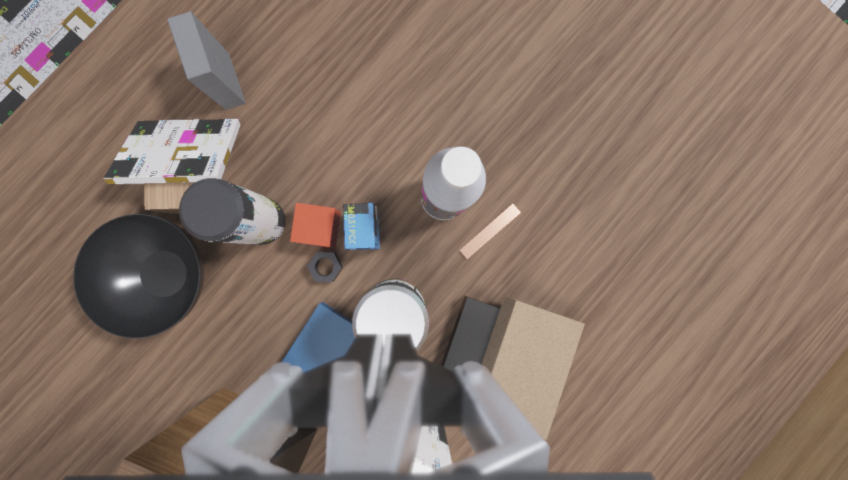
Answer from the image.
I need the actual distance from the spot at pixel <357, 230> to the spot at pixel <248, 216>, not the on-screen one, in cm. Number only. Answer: 10.1
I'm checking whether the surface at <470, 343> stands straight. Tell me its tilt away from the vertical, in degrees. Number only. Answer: 90
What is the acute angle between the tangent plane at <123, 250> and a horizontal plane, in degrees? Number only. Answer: 40
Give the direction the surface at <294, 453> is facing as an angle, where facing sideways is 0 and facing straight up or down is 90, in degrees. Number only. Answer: 14
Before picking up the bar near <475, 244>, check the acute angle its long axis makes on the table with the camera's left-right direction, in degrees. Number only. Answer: 41
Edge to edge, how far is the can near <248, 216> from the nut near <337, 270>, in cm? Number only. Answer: 4.6
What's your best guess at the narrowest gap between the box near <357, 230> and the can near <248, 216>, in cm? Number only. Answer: 7.4
